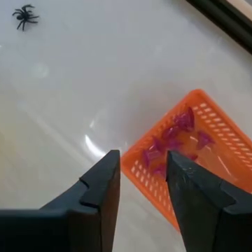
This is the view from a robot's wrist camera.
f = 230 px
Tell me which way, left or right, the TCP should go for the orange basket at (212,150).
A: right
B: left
A
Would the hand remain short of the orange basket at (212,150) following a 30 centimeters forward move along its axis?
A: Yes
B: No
B
